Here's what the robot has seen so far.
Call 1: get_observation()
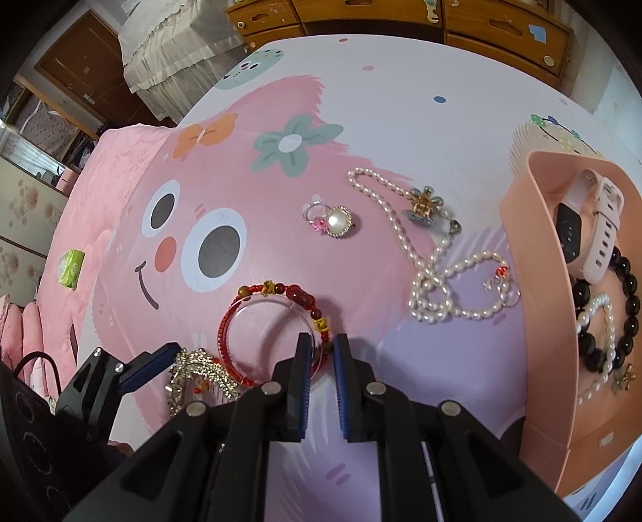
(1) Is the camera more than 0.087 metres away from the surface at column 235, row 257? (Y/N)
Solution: Y.
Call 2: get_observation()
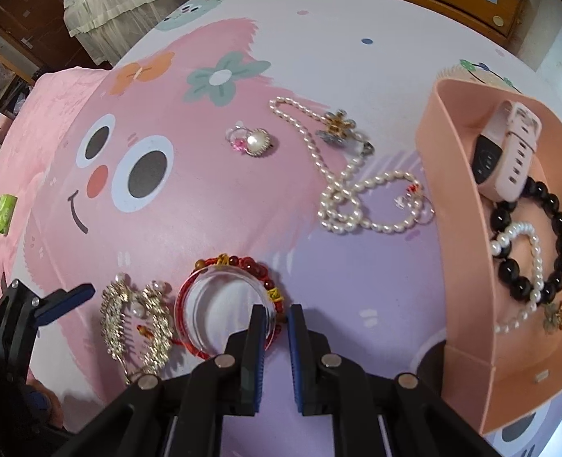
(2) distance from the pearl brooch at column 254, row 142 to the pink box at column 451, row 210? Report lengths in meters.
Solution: 0.122 metres.
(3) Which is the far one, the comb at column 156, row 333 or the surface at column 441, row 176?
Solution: The comb at column 156, row 333.
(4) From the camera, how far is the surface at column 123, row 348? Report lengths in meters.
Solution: 0.143 metres.
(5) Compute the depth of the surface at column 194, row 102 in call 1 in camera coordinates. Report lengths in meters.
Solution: 1.108 metres.
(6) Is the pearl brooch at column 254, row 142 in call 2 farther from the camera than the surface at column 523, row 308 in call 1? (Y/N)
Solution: Y.
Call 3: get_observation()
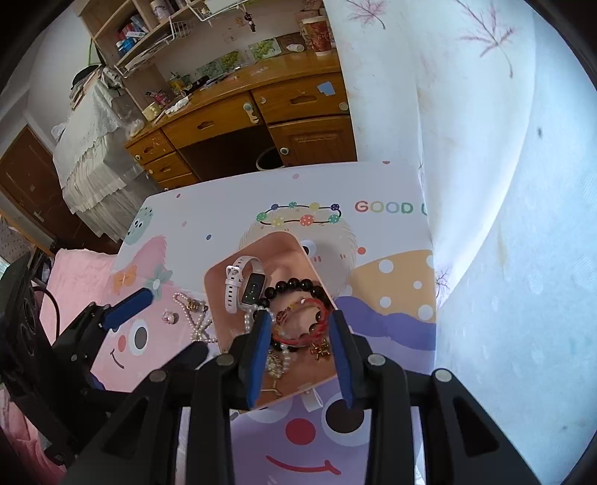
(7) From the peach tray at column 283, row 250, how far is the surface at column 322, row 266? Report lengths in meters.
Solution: 0.054 metres.
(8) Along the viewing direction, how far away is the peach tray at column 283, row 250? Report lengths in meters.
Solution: 0.294 metres.
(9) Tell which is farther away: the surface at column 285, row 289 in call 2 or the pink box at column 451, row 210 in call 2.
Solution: The surface at column 285, row 289 in call 2.
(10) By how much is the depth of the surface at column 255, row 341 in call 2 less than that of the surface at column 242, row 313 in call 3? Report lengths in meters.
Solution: 0.180 metres.
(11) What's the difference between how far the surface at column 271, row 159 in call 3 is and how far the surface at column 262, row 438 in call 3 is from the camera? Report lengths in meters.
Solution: 0.971 metres.
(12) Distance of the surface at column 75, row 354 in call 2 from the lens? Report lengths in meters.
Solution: 0.152 metres.
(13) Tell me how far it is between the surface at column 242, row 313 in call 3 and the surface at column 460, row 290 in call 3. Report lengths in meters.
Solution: 0.235 metres.
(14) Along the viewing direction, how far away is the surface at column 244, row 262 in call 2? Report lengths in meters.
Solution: 0.133 metres.
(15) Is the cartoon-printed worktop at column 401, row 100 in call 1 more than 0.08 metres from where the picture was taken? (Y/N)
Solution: Y.
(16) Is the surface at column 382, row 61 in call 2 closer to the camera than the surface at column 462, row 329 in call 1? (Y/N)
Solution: N.
